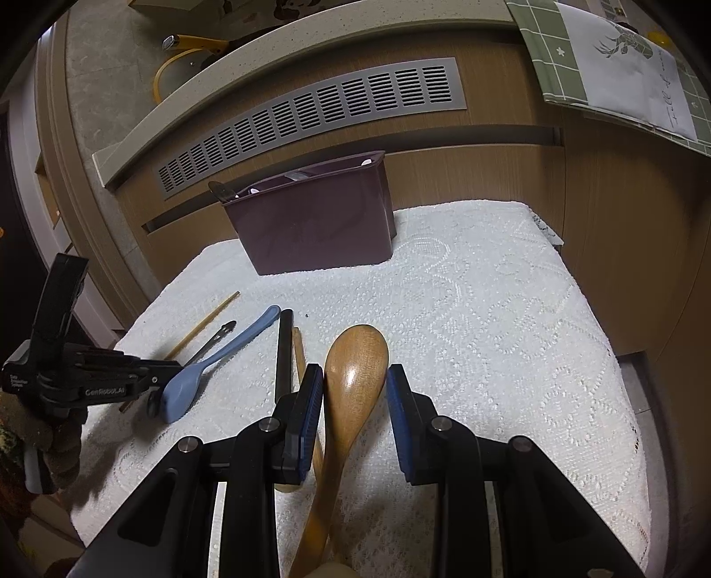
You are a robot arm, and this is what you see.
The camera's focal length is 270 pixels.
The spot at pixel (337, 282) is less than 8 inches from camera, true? No.
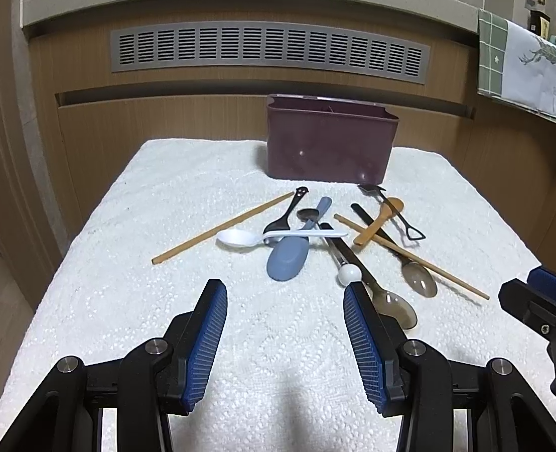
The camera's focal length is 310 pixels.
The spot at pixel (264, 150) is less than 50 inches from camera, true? Yes.
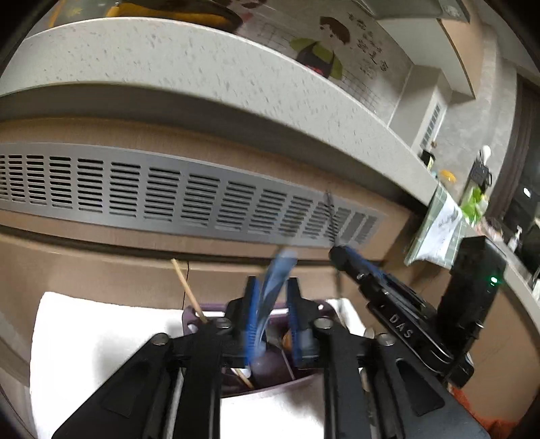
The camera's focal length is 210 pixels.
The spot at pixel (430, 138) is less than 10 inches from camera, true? No.
